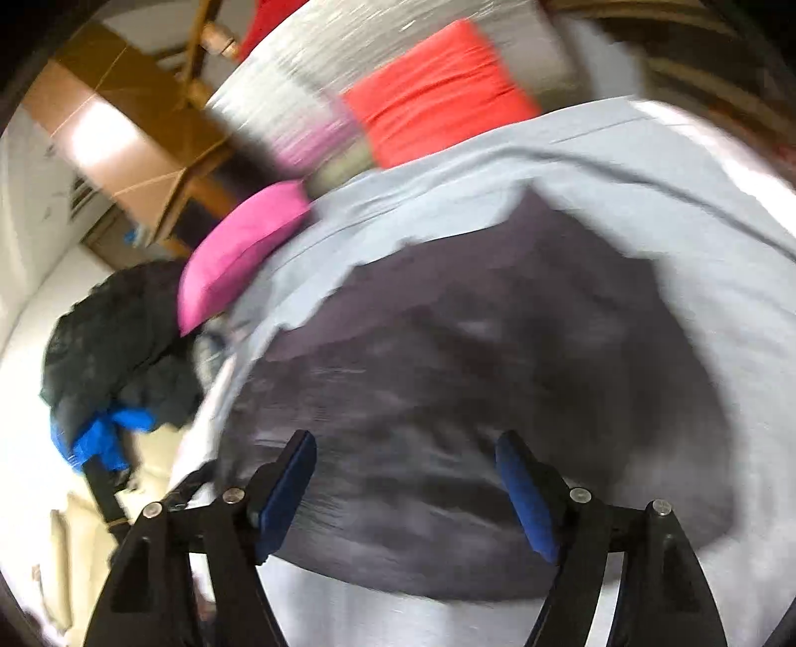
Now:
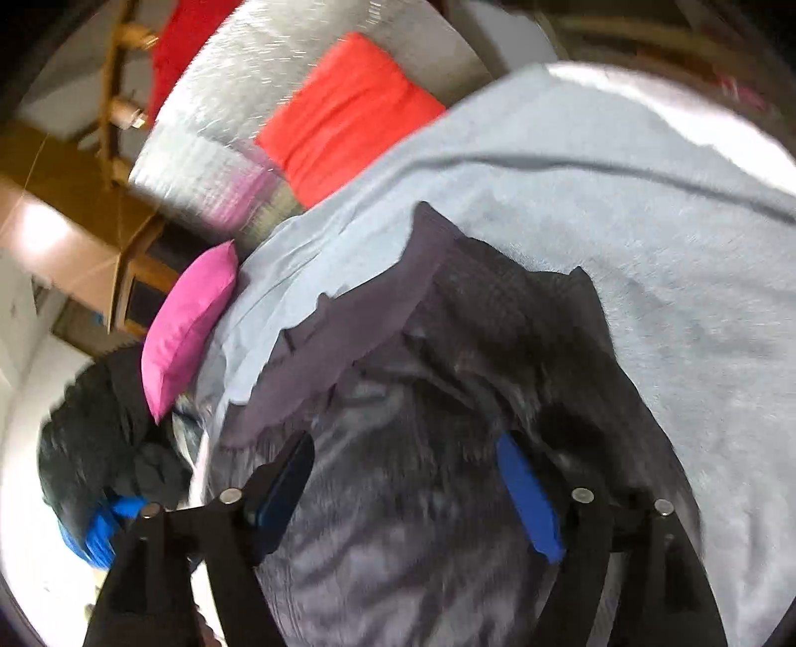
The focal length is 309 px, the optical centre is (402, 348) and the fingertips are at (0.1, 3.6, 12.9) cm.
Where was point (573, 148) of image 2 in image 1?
[656, 172]
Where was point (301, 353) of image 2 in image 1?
[370, 287]
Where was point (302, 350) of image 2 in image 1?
[373, 284]
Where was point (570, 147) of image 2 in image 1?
[654, 171]
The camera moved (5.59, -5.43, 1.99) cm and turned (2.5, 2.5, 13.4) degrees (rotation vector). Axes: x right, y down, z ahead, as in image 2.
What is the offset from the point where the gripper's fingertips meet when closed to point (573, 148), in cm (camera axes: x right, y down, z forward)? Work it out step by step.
Same point in image 1: (656, 172)
Lens distortion: too large to triangulate
Depth by eye ≈ 18.9 cm
Right of the camera ≈ 14.4 cm
Down from the camera ≈ -16.9 cm
From the fingertips = (right, down, depth) − fingertips = (14.4, -16.9, 18.9) − (0.1, 3.6, 12.9) = (14.3, -20.5, 6.0) cm
Between the fingers? no
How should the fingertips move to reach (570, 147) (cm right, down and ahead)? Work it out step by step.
Same point in image 1: (654, 171)
Lens distortion: too large to triangulate
Depth by eye ≈ 19.1 cm
Right of the camera ≈ 14.3 cm
Down from the camera ≈ -17.1 cm
From the fingertips = (right, down, depth) − fingertips = (14.3, -17.1, 19.1) − (0.1, 3.6, 12.9) = (14.2, -20.7, 6.2) cm
Between the fingers? no
